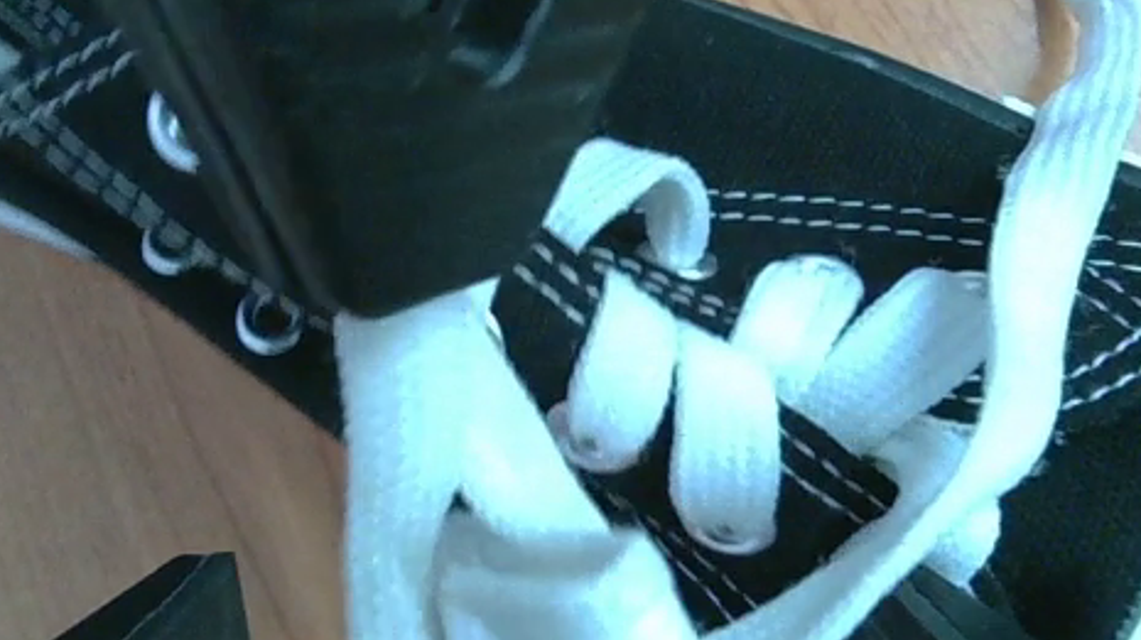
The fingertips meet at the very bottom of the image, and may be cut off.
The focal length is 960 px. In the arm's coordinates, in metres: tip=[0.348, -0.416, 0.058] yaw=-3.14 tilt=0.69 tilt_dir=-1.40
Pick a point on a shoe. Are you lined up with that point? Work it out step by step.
Shoe: at (847, 322)
Going straight down, the gripper lands at: (547, 618)
Offset right in the picture ≈ 0.032 m
Offset up in the picture ≈ 0.030 m
Picture right, in the arm's axes = (cos(yaw), sin(yaw)) = (cos(-3.14), sin(-3.14)) = (-1.000, -0.002)
Picture up, in the arm's axes = (-sin(yaw), cos(yaw)) = (0.002, -1.000)
Move = offset right × picture right + offset up × picture up = 0.032 × (-1.000, -0.002) + 0.030 × (0.002, -1.000) = (-0.032, -0.030) m
Goal = tip + move = (0.348, -0.416) + (-0.032, -0.030) = (0.316, -0.446) m
Length of the move = √((-0.032)² + (-0.030)²) = 0.044 m
Lined up (within 0.02 m)? 0.044 ≥ 0.02, so no
